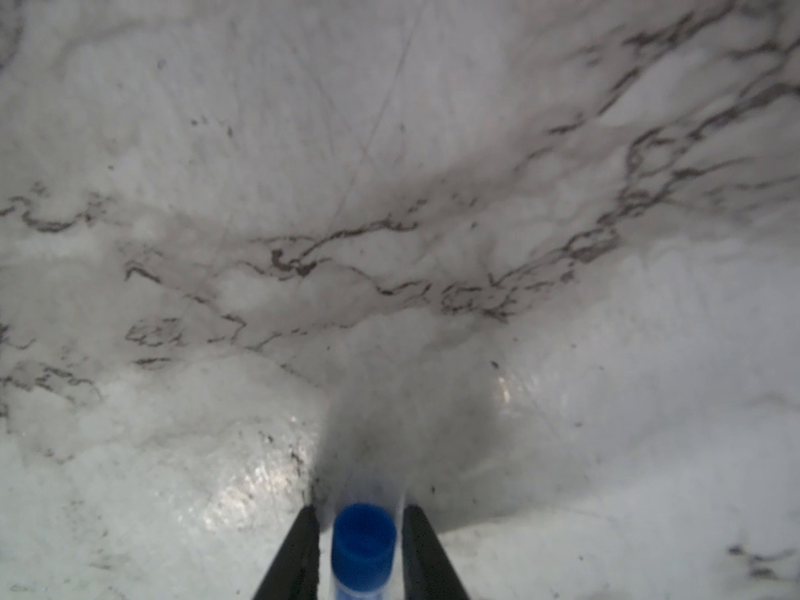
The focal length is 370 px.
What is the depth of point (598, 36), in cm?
6.2
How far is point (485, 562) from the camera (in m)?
0.097
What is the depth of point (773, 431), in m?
0.080
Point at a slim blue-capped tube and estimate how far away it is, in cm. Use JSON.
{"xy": [363, 530], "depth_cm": 9.1}
